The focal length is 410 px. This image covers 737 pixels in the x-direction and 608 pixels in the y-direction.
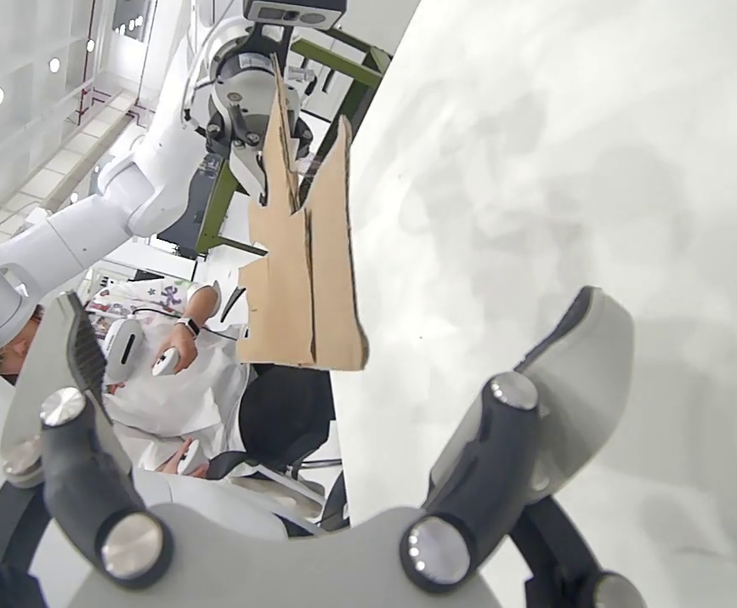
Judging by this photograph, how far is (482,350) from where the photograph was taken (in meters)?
0.328

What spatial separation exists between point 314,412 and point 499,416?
0.881 meters

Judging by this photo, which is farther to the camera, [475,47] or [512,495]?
[475,47]

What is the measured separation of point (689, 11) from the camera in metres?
0.222

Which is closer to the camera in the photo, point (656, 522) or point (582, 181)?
point (656, 522)

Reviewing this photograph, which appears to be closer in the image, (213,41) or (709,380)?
(709,380)

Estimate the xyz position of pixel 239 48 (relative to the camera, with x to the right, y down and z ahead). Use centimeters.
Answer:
(-10.9, -21.9, 31.2)

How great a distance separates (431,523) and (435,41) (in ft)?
1.811

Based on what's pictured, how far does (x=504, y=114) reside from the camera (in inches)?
13.77

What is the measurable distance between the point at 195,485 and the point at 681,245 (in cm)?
57.4

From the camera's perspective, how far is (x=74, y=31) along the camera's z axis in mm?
4941

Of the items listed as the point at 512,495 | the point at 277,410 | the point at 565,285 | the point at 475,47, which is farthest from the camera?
the point at 277,410

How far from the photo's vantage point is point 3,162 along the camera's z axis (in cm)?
450.6

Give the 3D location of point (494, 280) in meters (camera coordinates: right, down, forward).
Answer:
(0.096, -0.020, 0.330)

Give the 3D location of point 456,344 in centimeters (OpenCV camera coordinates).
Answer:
(7.1, 3.2, 35.5)

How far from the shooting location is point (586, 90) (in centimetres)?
28.0

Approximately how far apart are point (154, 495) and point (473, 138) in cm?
53.7

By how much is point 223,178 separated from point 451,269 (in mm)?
889

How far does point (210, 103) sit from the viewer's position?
1.005 ft

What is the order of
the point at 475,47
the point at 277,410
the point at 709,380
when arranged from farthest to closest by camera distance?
the point at 277,410
the point at 475,47
the point at 709,380

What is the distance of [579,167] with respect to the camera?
10.88 inches

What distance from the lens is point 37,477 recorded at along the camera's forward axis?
0.069 meters

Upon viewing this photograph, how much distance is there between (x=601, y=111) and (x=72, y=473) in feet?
1.068
